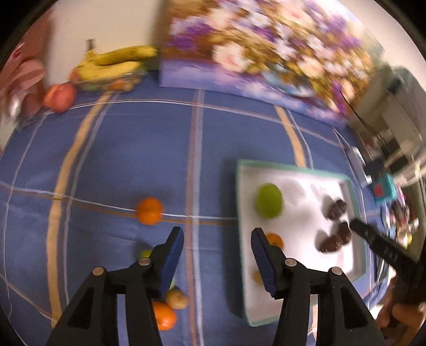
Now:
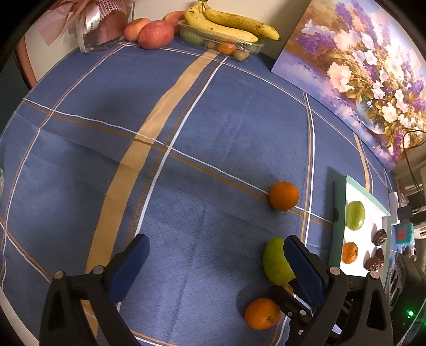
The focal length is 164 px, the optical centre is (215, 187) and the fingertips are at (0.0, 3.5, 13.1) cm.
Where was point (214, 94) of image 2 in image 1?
[100, 138]
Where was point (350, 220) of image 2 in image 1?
[262, 208]
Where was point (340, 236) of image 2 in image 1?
[240, 233]
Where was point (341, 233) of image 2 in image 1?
[240, 230]
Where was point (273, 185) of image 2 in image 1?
[138, 203]
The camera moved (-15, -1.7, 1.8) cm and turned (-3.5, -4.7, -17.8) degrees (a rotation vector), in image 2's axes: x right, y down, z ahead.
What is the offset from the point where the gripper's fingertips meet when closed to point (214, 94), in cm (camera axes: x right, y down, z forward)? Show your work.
Match in image 1: (100, 138)
Lens distortion: too large to triangulate
Depth by eye ≈ 21.5 cm
Right of the camera ≈ -0.2 cm
Down from the camera ≈ -13.9 cm
Offset = (right, down, depth) - fingertips = (-0.2, -13.9, 21.5) - (0.0, 3.5, 13.1) = (-0.2, -17.4, 8.4) cm
Is that point where the fingertips would close? no
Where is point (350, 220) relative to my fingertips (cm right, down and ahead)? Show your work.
Match in image 1: (262, 208)
Lens distortion: too large to triangulate
Depth by eye ≈ 19.6 cm
Right of the camera ≈ 22.2 cm
Down from the camera ≈ 5.5 cm
Offset = (right, down, depth) - fingertips = (22.2, 5.5, 19.6) - (0.0, 3.5, 13.1) = (22.2, 2.0, 6.5) cm
Is that point where the fingertips would close? no
